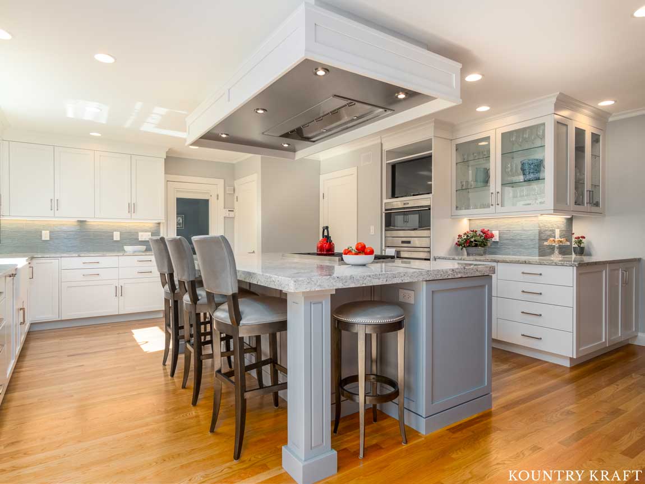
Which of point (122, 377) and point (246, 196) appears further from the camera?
point (246, 196)

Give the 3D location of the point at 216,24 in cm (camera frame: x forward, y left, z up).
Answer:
(234, 65, 133)

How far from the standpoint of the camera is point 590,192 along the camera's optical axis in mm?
3986

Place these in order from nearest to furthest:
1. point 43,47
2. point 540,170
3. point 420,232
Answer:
point 43,47 < point 540,170 < point 420,232

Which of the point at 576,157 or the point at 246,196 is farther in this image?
the point at 246,196

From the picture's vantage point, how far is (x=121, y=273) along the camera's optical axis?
5.06m

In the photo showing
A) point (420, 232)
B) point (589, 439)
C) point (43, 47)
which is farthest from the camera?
point (420, 232)

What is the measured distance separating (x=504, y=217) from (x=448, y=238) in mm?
660

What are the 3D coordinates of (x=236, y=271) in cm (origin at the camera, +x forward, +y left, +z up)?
(193, 43, -15)

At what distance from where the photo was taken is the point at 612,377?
3.01 meters

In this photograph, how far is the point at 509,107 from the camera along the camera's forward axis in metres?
3.79

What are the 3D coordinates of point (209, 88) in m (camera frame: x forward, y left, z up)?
(3.34, 0.98, 1.33)

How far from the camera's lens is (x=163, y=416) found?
7.70 feet

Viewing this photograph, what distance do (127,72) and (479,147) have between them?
349 centimetres

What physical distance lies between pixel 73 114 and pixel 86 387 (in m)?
2.81

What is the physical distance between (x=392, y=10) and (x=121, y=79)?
7.43 feet

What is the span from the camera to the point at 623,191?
157 inches

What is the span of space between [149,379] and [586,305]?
3.65m

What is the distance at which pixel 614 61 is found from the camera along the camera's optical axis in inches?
111

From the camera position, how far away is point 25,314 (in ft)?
12.7

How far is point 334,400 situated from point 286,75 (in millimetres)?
1863

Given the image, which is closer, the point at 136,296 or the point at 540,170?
the point at 540,170

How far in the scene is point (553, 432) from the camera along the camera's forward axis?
2.13 metres
